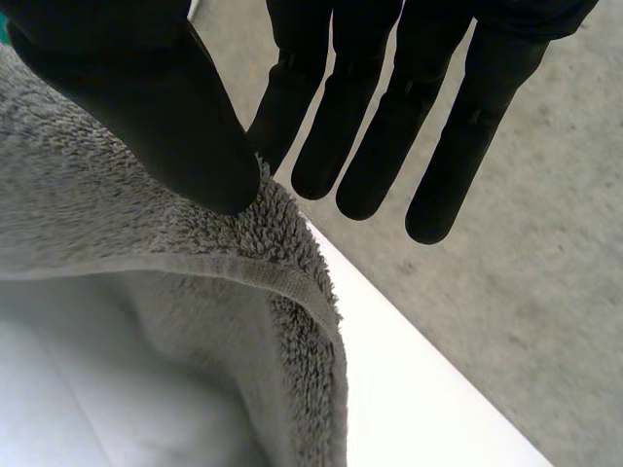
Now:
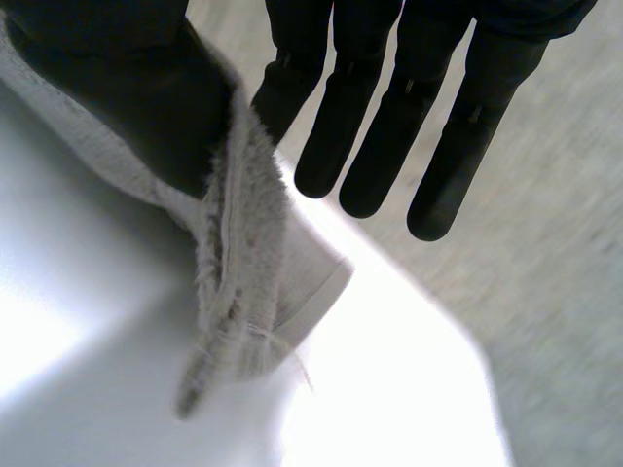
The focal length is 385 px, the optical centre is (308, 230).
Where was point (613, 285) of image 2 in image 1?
out of view
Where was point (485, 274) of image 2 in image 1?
[591, 434]
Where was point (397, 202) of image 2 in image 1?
[500, 357]
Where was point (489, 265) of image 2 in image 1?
[594, 425]
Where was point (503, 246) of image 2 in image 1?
[608, 410]
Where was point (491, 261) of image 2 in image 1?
[596, 422]
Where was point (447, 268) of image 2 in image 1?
[551, 421]
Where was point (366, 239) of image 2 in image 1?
[473, 387]
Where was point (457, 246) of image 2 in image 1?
[559, 403]
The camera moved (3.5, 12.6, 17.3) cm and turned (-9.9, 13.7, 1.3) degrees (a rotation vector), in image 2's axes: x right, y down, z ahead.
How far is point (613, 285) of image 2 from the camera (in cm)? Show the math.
In image 1: out of view, so can't triangulate
Depth ≈ 46.7 cm
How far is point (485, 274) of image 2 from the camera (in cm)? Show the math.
In image 1: (591, 434)
Lens distortion: small
Without the rotation = (591, 434) rotated by (9.9, -13.7, -1.3) degrees = (459, 332)
Parallax in y = 332 − 274 = 58 px
Pixels from centre = 332 − 230 = 102 px
Depth = (focal length × move down − pixels from centre × move ahead) / parallax = (385 × 12.6 − 102 × 17.3) / 58 = (4851 − 1764.6) / 58 = 3086.4 / 58 = 53.2 cm
